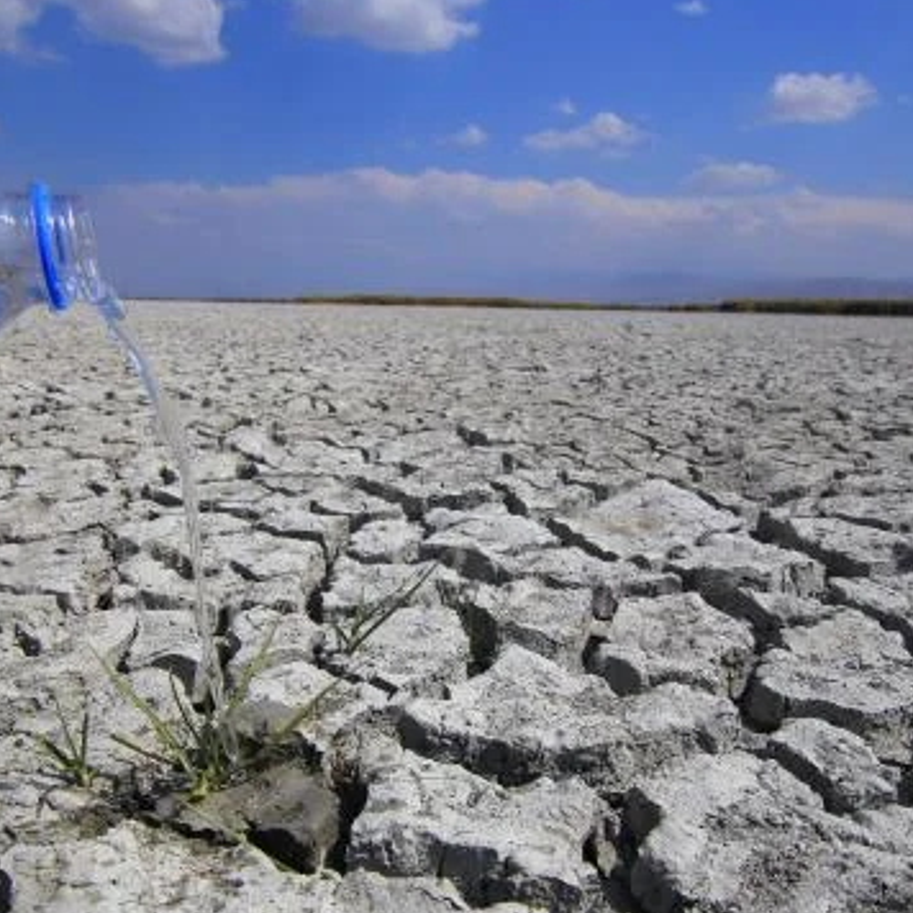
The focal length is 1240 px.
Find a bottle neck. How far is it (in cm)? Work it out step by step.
Location: (65, 250)
Opposite edges: (42, 183), (78, 301)
Size in the image = sqrt((78 - 42)**2 + (301 - 183)**2) = 123 px
Real size ~ 3.4 cm
Depth = focal length * real size / size in the image = 1240 * 3.4 / 123 = 34.3 cm
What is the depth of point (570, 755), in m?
0.39
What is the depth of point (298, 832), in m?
0.35
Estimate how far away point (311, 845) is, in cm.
34.3
